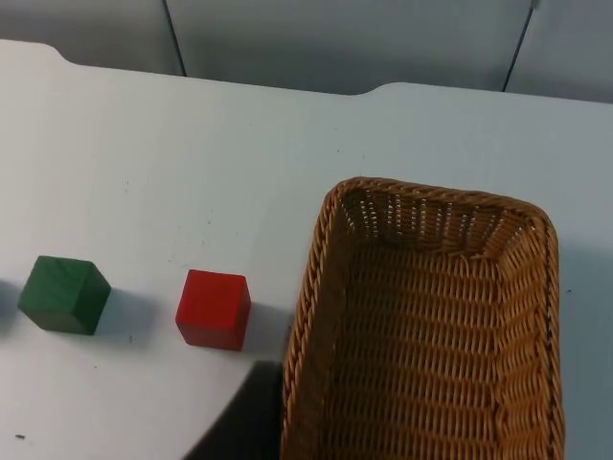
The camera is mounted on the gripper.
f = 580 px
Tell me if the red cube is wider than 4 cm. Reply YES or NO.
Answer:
YES.
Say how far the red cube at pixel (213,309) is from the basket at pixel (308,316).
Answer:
8.1 cm.
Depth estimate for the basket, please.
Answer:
45.7 cm.
